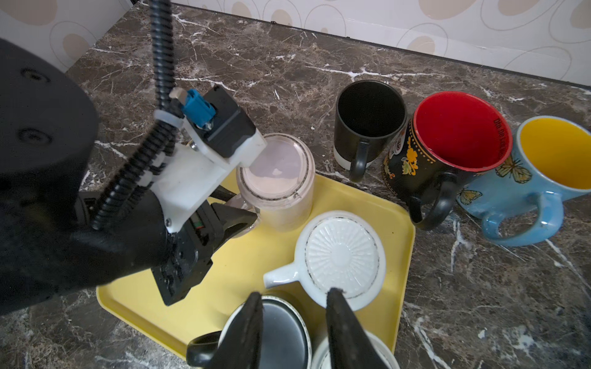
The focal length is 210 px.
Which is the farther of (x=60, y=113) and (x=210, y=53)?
(x=210, y=53)

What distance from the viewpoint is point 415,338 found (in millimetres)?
252

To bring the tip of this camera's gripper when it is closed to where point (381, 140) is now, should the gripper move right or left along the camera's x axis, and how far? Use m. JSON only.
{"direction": "right", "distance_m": 0.106}

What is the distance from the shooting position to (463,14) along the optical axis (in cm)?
39.5

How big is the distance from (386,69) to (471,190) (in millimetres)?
276

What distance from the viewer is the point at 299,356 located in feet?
0.557

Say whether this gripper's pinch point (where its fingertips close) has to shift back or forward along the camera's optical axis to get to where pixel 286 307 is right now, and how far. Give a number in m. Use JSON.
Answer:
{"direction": "forward", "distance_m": 0.090}

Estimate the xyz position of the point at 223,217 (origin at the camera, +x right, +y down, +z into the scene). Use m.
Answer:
(-0.060, 0.027, 0.173)

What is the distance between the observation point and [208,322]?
0.868ft

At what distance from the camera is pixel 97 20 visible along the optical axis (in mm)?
535

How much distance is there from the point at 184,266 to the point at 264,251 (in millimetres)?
155

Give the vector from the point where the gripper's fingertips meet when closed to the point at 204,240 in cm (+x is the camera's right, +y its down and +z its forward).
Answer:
(-6.4, -1.1, 5.5)

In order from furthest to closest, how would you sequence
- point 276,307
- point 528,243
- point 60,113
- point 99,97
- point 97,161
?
1. point 99,97
2. point 97,161
3. point 528,243
4. point 276,307
5. point 60,113

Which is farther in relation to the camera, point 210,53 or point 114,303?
point 210,53

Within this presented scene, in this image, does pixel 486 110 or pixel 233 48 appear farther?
pixel 233 48

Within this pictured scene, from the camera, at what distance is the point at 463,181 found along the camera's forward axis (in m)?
0.230

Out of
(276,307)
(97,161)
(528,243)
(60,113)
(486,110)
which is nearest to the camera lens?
(60,113)

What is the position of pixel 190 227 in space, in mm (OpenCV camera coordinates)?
(-74, 30, 145)

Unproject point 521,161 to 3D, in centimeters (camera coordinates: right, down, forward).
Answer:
(23.7, -2.1, 21.5)

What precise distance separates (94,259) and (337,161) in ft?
0.990

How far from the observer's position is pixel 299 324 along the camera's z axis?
17.8 centimetres

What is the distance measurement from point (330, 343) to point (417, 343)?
0.244 metres

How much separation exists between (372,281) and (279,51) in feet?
1.502

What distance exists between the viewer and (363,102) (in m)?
0.299

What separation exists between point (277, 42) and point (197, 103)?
43.5 cm

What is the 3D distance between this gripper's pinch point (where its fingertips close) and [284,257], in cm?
20.3

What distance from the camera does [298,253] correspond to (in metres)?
0.208
